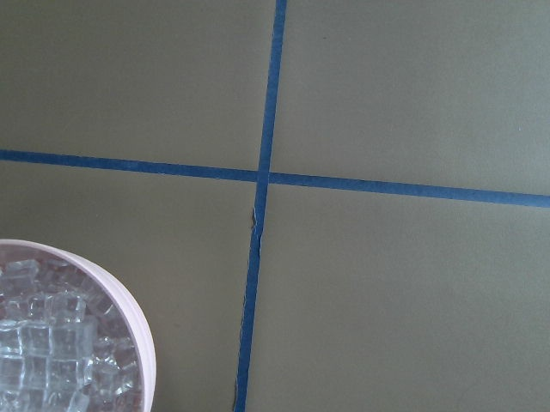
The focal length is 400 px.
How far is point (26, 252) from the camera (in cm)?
30.0
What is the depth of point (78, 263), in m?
0.266
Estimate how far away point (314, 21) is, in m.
0.367
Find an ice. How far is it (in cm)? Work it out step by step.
Pixel: (10, 343)
Endpoints: (10, 320), (10, 353)
Size in the image = 353 - 320 = 33 px
Real size: about 2.4 cm
Distance from the camera = focal length * real size / size in the image = 400 * 2.4 / 33 = 29.1 cm
